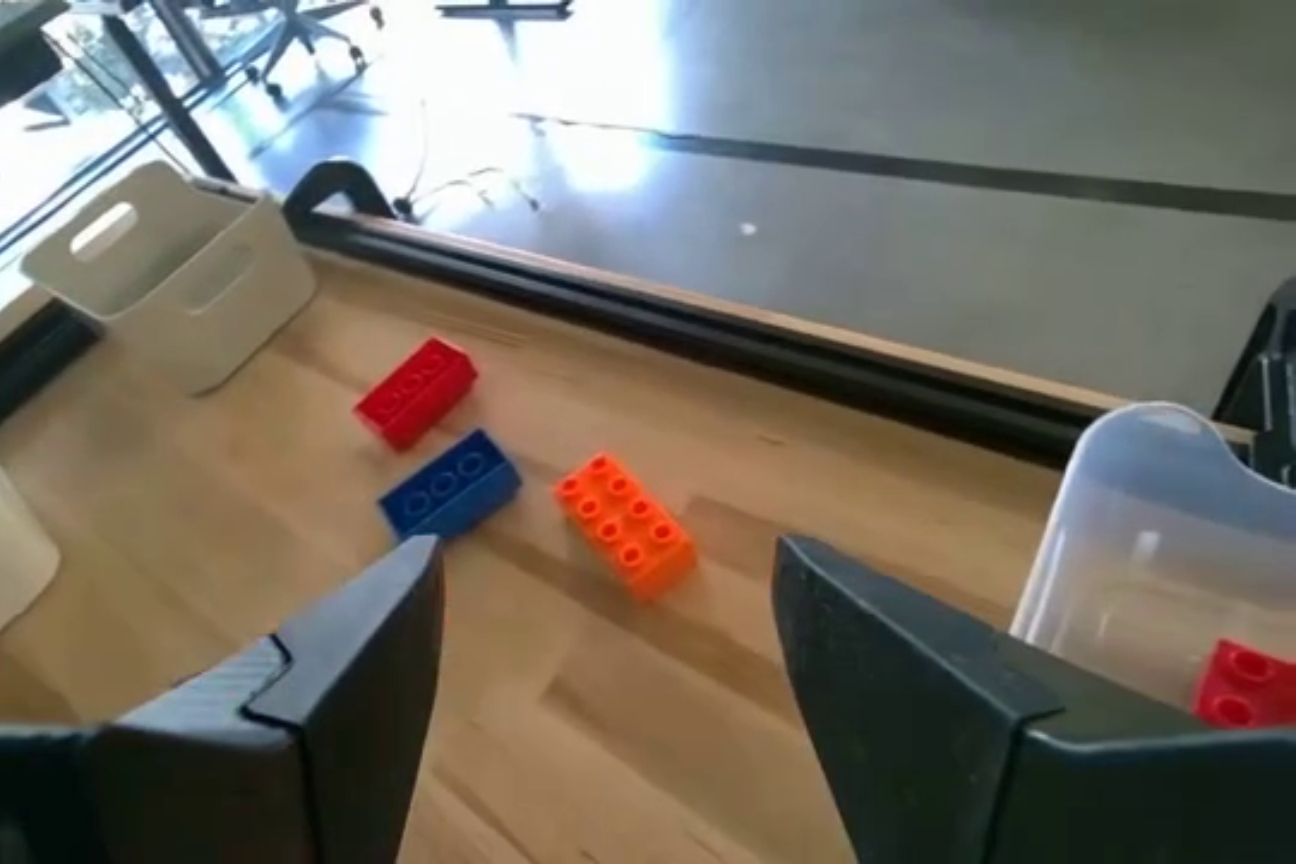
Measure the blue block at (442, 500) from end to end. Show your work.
True span ≈ 6.3 cm
Edge pixels: (396, 535), (502, 456)
Span in the image = √((502 - 396)² + (535 - 456)²) = 132 px
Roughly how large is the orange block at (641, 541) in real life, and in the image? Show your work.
True span ≈ 6.8 cm
Edge pixels: (579, 468), (675, 582)
Span in the image = √((675 - 579)² + (582 - 468)²) = 149 px
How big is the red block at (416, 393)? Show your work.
True span ≈ 6.5 cm
Edge pixels: (378, 432), (459, 351)
Span in the image = √((459 - 378)² + (432 - 351)²) = 115 px
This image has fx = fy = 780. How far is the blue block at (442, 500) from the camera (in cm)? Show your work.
Depth = focal length × true span / span in the image = 780 × 6.3 / 132 = 37.2 cm
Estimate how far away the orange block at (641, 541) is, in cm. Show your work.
Depth = focal length × true span / span in the image = 780 × 6.8 / 149 = 35.6 cm
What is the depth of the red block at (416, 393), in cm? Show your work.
Depth = focal length × true span / span in the image = 780 × 6.5 / 115 = 44.1 cm
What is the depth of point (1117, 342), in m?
1.327
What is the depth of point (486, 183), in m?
2.390
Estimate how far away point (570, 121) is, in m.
2.458
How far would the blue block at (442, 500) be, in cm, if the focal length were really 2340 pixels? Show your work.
Depth = focal length × true span / span in the image = 2340 × 6.3 / 132 = 111.7 cm
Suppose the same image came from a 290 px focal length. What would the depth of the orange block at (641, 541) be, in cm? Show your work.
Depth = focal length × true span / span in the image = 290 × 6.8 / 149 = 13.2 cm
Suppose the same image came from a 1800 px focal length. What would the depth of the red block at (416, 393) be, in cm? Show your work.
Depth = focal length × true span / span in the image = 1800 × 6.5 / 115 = 101.7 cm
